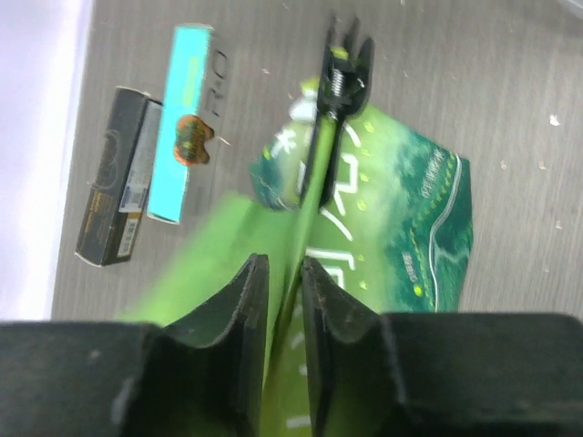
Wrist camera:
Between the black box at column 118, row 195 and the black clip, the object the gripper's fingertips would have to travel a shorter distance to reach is the black clip.
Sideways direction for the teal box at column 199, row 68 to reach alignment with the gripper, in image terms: right.
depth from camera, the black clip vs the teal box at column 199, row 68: closer
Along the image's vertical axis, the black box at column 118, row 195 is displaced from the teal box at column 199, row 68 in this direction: down.
